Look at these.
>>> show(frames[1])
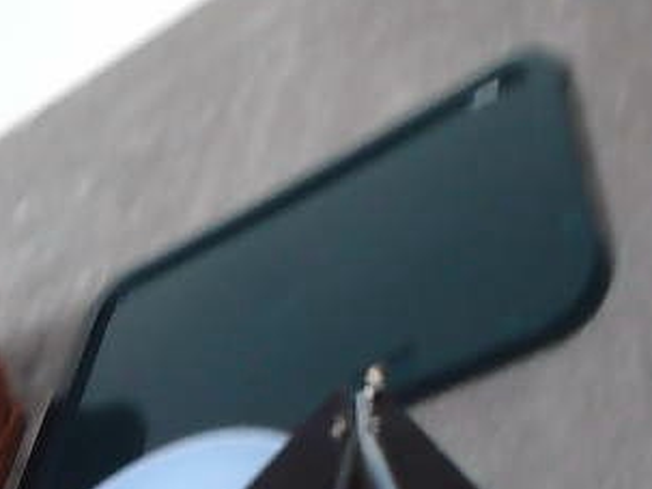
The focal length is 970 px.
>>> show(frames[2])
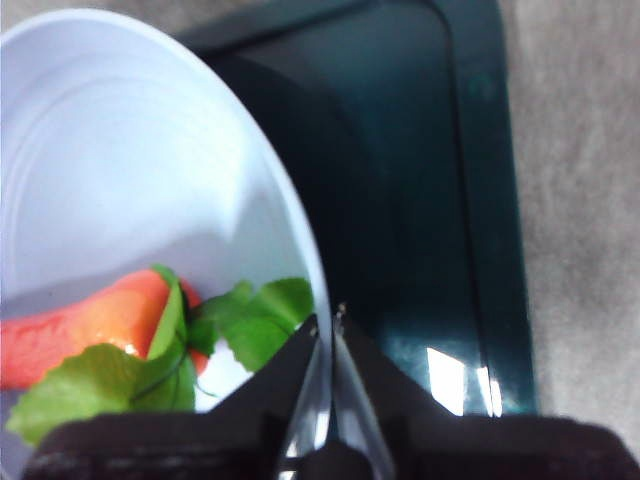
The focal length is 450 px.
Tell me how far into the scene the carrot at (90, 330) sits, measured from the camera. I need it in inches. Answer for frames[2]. ~5.8 inches
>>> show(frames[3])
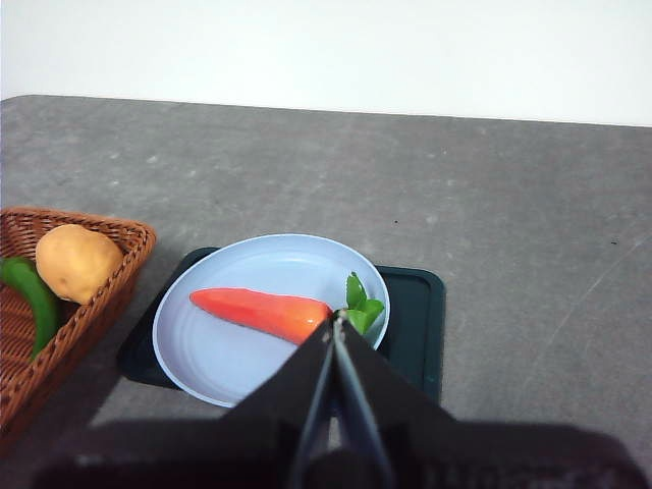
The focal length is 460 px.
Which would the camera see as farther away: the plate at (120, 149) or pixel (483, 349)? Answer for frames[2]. The plate at (120, 149)
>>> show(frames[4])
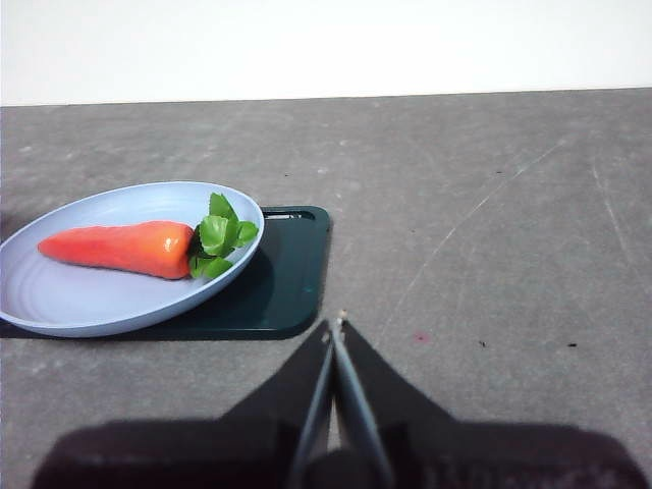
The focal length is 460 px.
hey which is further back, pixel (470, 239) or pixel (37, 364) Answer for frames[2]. Pixel (37, 364)
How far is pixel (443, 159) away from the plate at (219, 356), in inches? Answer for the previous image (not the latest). ~16.2 inches
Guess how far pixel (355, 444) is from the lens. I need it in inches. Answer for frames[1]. ~4.4 inches
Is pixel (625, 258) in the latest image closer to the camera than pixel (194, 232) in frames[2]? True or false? False
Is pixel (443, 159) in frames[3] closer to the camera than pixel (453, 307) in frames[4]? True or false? False
